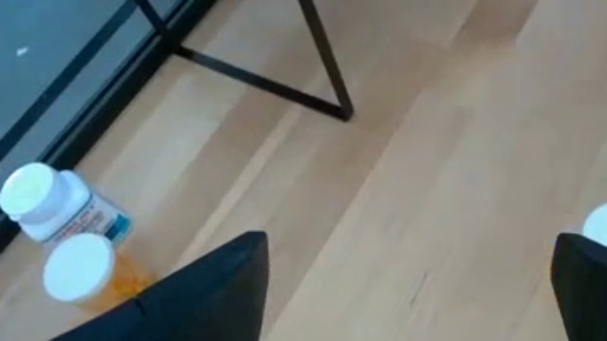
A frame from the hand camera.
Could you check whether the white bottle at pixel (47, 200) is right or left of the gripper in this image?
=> left
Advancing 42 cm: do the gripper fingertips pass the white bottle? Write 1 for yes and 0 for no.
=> 1
